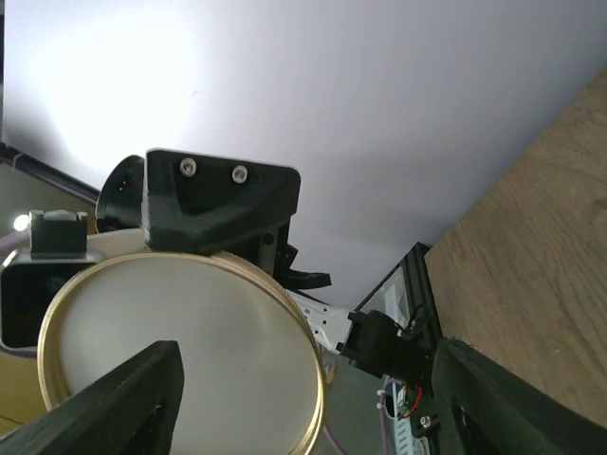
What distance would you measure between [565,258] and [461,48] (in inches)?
14.89

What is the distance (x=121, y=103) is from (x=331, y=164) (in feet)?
1.46

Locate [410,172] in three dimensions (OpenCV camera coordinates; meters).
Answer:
(0.218, -0.109, 0.741)

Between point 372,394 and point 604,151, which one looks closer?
point 604,151

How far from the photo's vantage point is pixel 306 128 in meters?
0.72

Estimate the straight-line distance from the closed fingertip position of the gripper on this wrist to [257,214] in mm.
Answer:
54

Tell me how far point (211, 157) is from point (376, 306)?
765mm

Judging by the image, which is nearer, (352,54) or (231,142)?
(352,54)

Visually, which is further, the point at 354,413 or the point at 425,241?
the point at 425,241

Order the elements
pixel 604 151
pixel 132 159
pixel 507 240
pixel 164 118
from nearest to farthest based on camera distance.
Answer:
pixel 132 159
pixel 604 151
pixel 507 240
pixel 164 118

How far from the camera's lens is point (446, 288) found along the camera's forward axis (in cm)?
63.9

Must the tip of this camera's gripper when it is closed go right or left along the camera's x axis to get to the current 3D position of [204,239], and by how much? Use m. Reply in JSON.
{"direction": "left", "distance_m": 0.028}

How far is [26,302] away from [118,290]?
90 mm

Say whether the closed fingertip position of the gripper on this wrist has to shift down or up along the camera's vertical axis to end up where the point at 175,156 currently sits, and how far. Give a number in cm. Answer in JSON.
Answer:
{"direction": "up", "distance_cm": 6.4}

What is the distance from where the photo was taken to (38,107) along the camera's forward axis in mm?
780

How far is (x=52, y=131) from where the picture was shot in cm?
80.7

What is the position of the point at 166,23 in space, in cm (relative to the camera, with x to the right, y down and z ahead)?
(-24.1, -36.4, 65.3)

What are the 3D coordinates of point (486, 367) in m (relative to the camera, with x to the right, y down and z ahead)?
(0.037, 0.028, 0.074)

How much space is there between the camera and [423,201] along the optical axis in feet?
2.53

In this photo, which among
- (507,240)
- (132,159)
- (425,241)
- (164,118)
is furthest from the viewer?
(425,241)

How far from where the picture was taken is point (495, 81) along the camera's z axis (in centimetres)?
62.8

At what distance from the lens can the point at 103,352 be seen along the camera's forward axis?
0.11 meters

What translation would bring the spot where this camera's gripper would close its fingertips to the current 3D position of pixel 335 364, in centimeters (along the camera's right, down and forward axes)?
(7.6, 28.2, 75.7)

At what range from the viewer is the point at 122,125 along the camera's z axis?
0.77 meters

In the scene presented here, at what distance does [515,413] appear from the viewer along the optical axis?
0.202 feet

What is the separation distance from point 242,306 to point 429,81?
2.123 ft

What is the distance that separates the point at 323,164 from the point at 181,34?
0.35 meters
